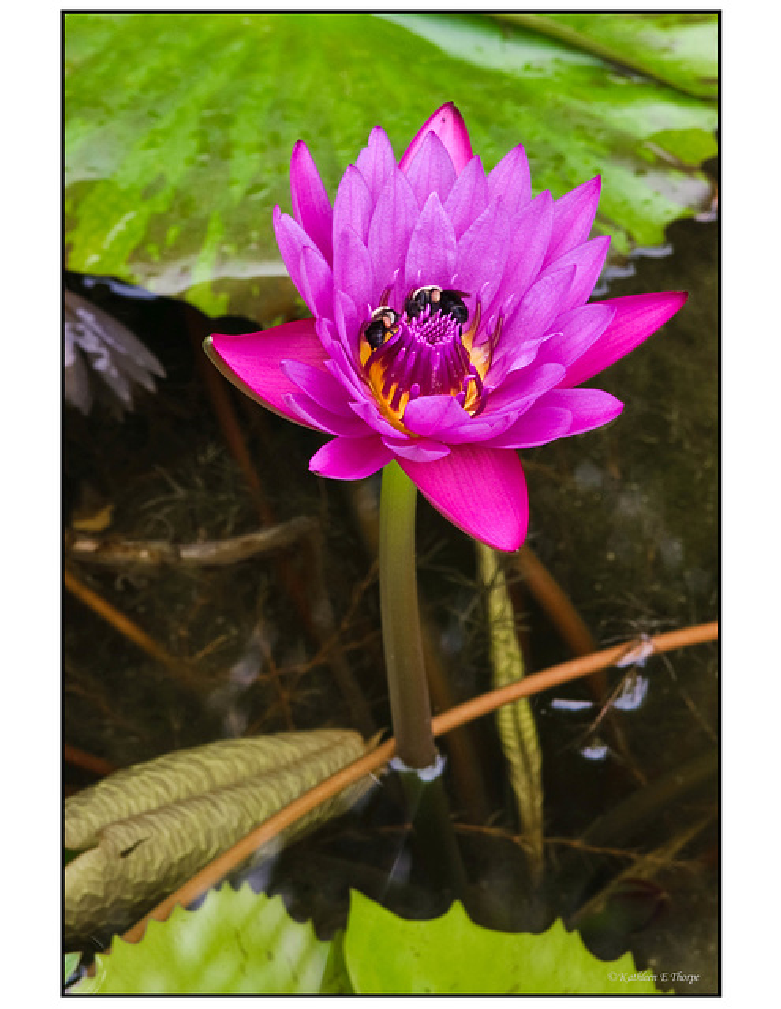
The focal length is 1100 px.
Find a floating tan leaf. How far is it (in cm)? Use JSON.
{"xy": [188, 820], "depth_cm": 31.0}
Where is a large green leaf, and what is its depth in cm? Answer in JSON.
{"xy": [330, 89], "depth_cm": 34.3}
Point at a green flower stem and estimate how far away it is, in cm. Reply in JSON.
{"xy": [412, 686], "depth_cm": 30.9}
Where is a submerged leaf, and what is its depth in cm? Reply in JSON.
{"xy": [518, 710], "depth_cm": 31.8}
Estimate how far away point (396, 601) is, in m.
0.30
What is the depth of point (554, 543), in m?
0.33
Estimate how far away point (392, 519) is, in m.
0.29
